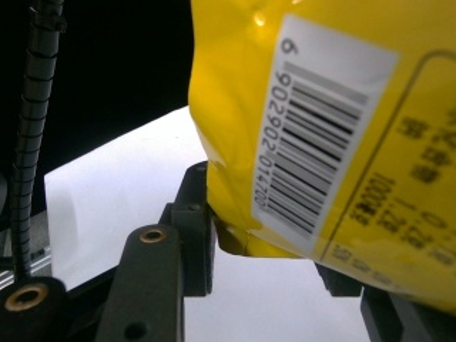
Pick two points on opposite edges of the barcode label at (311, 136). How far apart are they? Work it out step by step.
True span ≈ 1.7 cm
Edges: (262, 119), (353, 152)
Apparent span = √((353 − 262)² + (152 − 119)²) = 97 px
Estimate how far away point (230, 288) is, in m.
0.221
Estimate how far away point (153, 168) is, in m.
0.336
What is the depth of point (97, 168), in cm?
36.0
